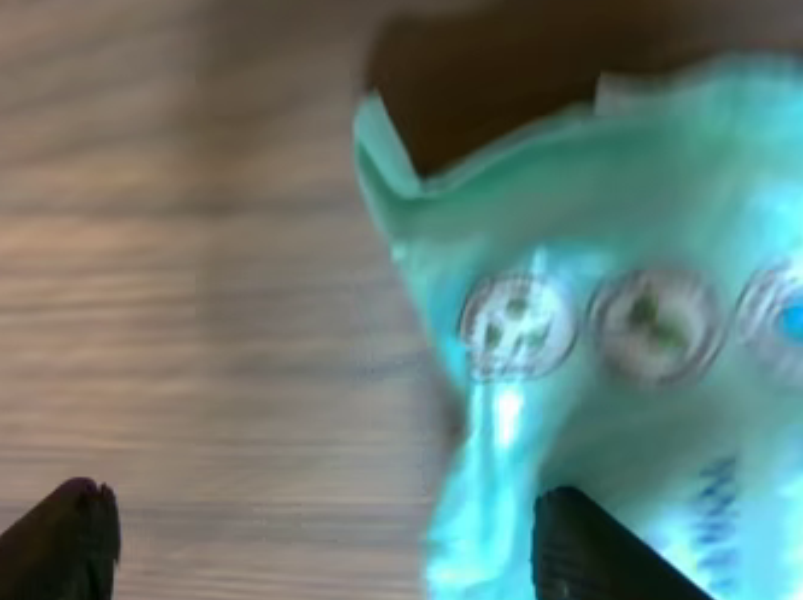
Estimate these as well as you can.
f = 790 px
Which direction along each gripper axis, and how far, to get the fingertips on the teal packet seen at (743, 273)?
46 millimeters to the right / 31 millimeters up / 7 millimeters forward
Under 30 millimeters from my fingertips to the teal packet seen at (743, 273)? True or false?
false
